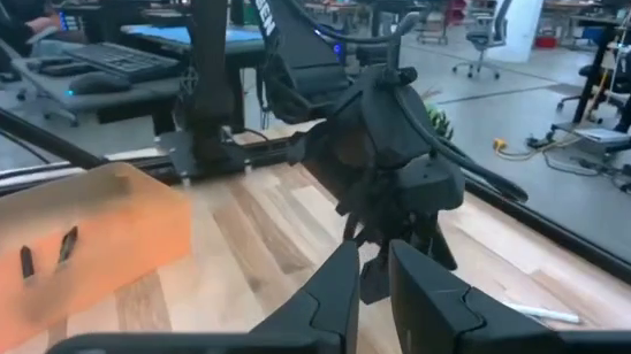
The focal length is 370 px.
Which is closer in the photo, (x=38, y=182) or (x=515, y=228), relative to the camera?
(x=515, y=228)

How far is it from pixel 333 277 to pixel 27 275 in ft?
1.614

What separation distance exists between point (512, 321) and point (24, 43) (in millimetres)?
3754

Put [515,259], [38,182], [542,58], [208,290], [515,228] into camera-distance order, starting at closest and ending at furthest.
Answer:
[208,290], [515,259], [515,228], [38,182], [542,58]

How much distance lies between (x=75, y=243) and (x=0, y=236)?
75mm

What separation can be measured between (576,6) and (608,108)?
109.03 inches

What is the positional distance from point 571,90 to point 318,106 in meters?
5.115

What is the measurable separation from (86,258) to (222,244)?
0.515ft

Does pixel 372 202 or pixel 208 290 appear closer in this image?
pixel 372 202

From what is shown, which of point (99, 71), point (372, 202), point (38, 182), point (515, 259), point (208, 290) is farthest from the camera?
point (99, 71)

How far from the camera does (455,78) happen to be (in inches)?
192.92

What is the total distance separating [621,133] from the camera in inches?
111.51

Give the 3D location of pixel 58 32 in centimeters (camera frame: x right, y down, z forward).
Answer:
(-202.8, -113.8, 308.8)

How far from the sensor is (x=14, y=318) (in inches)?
13.61

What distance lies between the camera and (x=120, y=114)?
886mm

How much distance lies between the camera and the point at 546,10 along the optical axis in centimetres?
526.8

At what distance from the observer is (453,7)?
5264 millimetres

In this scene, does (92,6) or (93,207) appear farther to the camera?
(92,6)

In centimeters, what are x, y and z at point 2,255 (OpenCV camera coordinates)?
(-37.1, 9.4, 46.0)

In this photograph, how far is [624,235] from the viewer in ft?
6.337

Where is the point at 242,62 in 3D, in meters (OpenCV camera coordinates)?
(-0.198, -0.312, 1.044)

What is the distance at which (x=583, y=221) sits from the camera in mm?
2040

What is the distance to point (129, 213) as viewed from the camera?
1.793 ft
